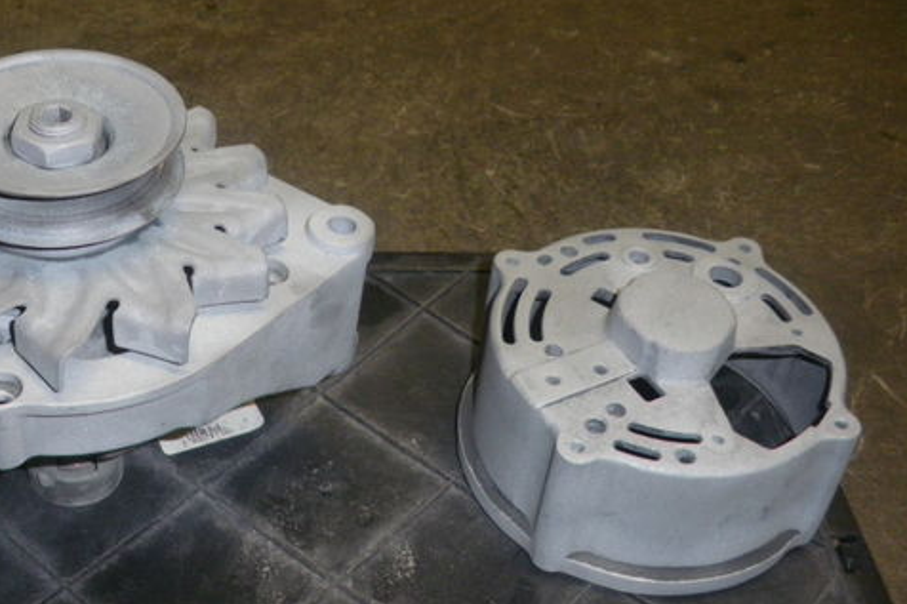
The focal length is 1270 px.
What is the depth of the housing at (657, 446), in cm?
46.1
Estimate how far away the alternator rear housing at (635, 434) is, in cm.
46.1
